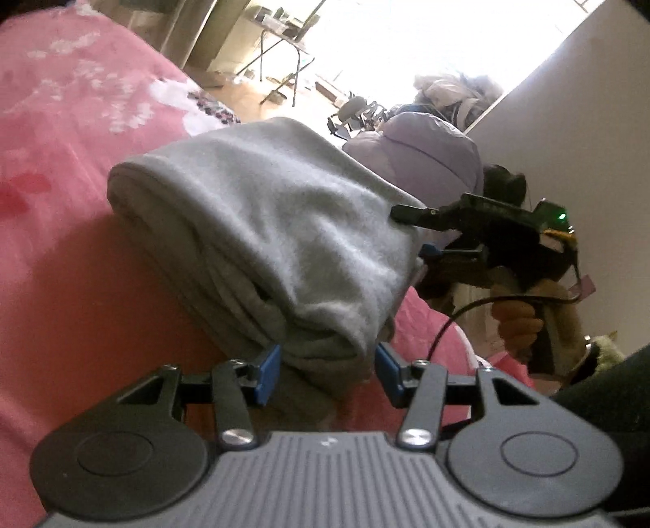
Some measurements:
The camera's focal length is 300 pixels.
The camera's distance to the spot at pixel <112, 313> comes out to 15.3 centimeters.
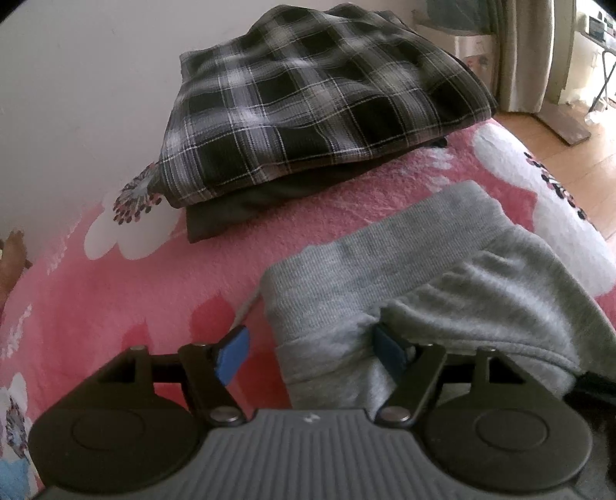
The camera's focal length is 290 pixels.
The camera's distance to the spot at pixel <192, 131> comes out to 18.2 centimeters.
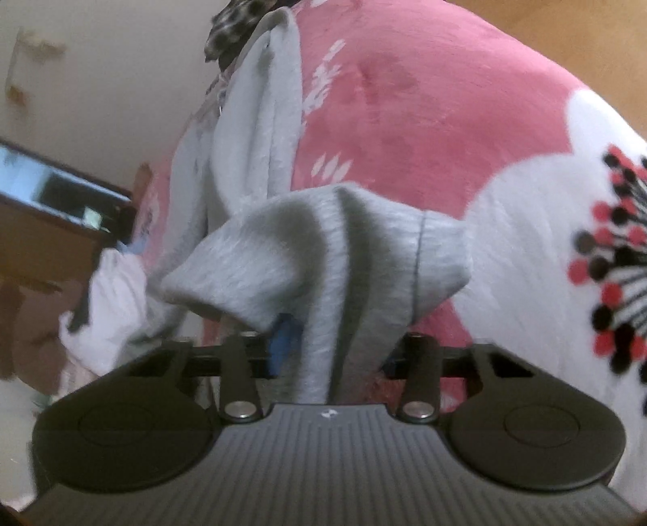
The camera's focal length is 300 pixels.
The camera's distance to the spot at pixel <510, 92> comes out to 14.4 centimeters.
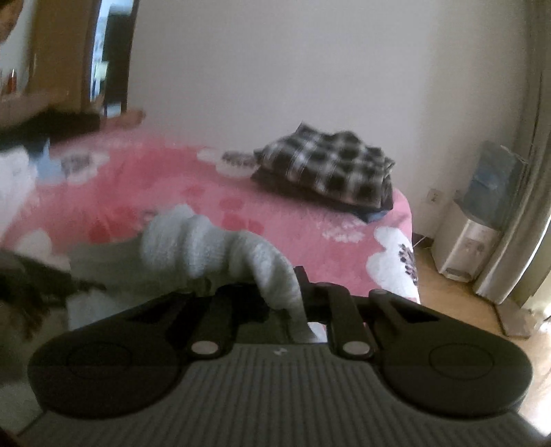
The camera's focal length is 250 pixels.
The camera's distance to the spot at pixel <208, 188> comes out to 51.6 centimeters.
